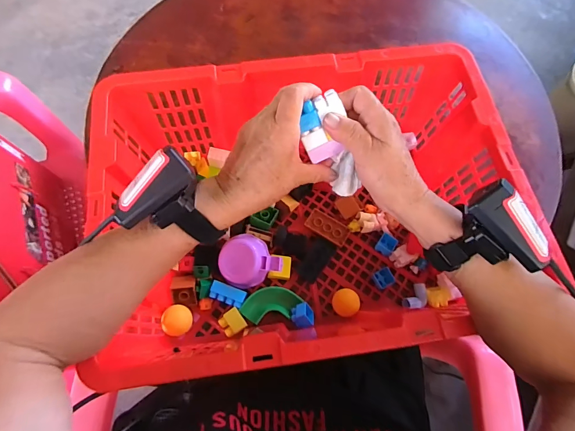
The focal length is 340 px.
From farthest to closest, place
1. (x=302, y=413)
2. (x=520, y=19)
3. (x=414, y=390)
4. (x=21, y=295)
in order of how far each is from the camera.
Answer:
1. (x=520, y=19)
2. (x=414, y=390)
3. (x=302, y=413)
4. (x=21, y=295)

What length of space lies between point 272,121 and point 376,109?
0.094 metres

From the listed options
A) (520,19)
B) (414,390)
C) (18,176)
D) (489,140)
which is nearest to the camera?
(489,140)

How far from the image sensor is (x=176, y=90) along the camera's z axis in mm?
435

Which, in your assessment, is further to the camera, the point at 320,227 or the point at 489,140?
the point at 320,227

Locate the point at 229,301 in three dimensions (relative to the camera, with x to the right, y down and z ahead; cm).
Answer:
(-7.7, 11.3, 45.5)

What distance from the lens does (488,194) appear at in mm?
263

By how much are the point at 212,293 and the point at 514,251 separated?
34.1 centimetres

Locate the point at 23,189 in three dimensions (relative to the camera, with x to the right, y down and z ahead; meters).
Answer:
(-0.423, -0.041, 0.553)

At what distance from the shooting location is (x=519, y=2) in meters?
1.329

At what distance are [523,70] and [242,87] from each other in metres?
0.553

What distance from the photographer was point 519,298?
27.7 cm

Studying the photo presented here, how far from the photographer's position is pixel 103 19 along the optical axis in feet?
4.489

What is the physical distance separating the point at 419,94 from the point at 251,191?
12.96 inches

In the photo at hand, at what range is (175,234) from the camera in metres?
0.293

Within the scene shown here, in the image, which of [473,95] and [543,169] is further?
[543,169]

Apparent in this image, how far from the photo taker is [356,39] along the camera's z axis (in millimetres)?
671

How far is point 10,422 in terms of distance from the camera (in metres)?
0.215

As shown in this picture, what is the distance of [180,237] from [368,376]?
1.043ft

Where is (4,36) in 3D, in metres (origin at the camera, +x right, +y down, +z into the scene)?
(-1.040, -0.658, 1.266)

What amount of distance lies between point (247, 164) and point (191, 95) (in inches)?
7.77

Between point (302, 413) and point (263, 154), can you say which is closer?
point (263, 154)

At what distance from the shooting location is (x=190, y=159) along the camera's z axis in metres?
0.541
